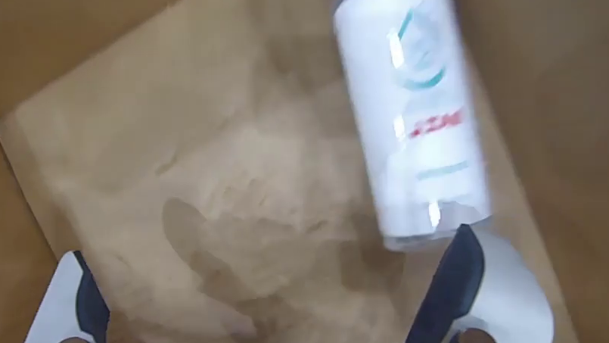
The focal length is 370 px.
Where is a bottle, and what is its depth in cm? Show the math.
Location: (402, 54)
Edges: (341, 57), (458, 31)
Span in pixels = sqrt((458 - 341)^2 + (57 - 31)^2) = 120 px
Real span: about 4.1 cm
Depth = focal length * real span / span in pixels = 370 * 4.1 / 120 = 12.6 cm
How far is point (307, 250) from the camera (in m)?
0.169
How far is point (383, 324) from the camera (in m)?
0.168
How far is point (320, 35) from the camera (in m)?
0.156
